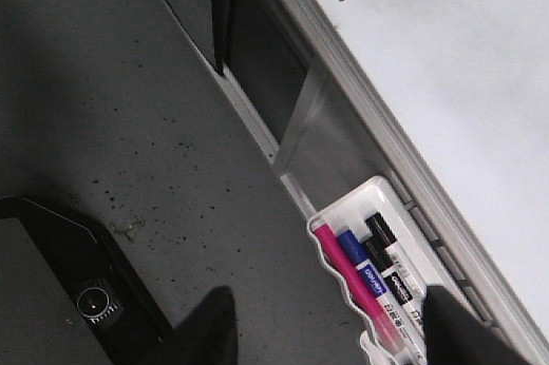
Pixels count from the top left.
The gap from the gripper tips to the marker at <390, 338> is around 344mm.
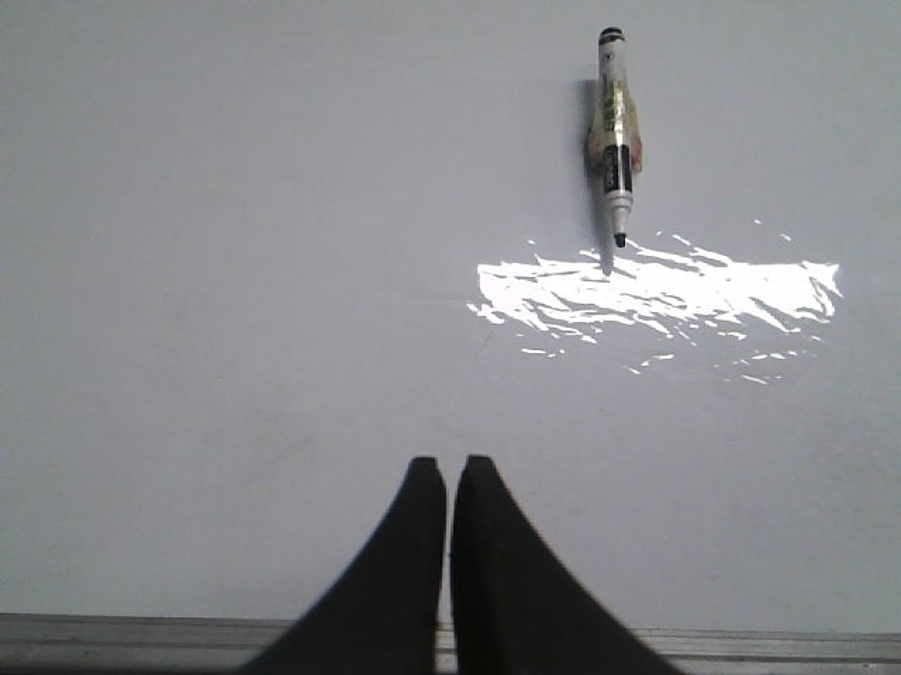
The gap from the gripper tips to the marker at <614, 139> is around 289mm.
